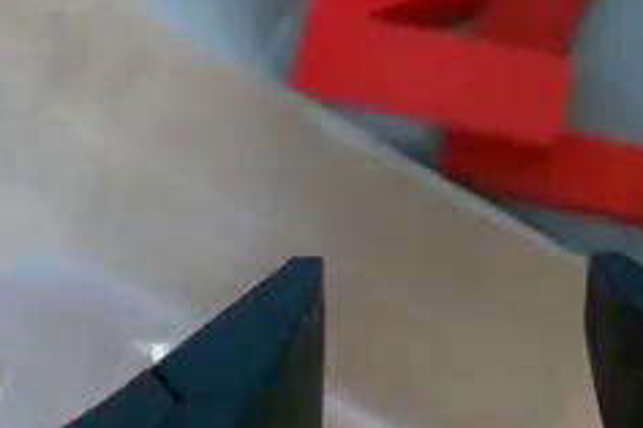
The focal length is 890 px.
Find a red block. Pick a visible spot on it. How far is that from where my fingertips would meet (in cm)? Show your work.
Where the fingertips would meet: pixel (466, 290), depth ≈ 10.9 cm
Red block: pixel (464, 83), depth ≈ 29.0 cm
Forward = object depth - fingertip depth = 29.0 - 10.9 = 18.1 cm
Right of the fingertips ≈ 1.7 cm
Down from the fingertips ≈ -3.7 cm
Total distance = √(forward² + right² + down²) = √(18.1² + 1.7² + (-3.7)²) = 18.6 cm
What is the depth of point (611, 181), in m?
0.289
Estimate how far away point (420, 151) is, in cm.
33.1
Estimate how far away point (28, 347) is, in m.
0.357
